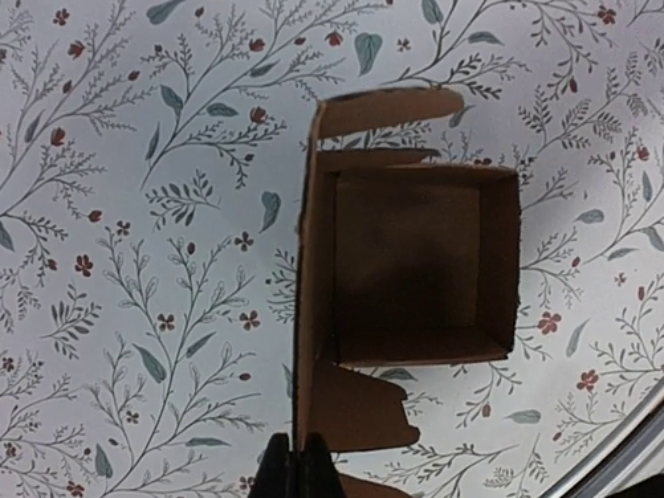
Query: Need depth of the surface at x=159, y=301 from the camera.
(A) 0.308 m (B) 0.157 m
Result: (A) 0.308 m
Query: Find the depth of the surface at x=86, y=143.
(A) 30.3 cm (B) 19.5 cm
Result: (A) 30.3 cm
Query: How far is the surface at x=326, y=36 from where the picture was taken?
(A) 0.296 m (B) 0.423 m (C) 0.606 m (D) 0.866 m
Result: (A) 0.296 m
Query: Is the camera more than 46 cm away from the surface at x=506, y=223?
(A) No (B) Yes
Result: (A) No
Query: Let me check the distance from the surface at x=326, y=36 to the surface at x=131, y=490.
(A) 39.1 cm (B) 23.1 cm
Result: (A) 39.1 cm
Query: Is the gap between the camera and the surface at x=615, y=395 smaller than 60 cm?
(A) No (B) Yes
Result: (B) Yes
